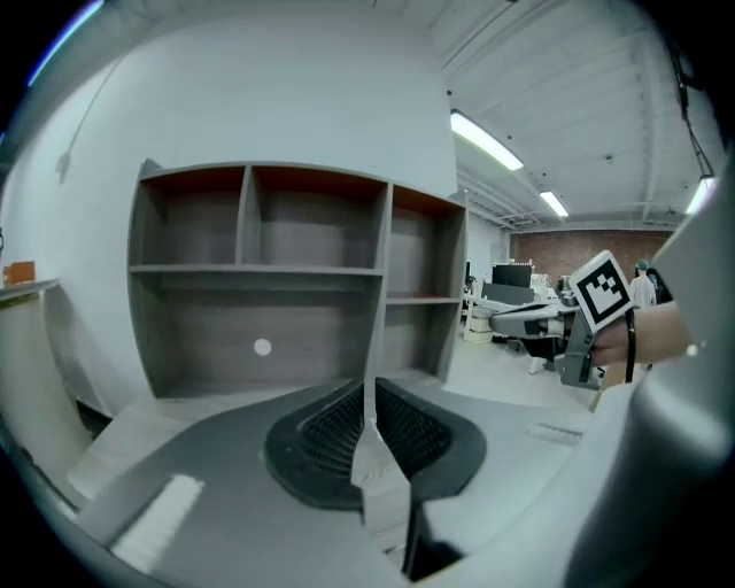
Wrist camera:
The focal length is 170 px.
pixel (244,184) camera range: 265 mm.
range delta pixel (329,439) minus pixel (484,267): -3999 mm.
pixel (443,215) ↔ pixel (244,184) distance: 560 mm.
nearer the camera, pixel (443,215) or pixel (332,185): Pixel (332,185).
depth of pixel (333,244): 464 mm.
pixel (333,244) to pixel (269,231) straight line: 176 mm.
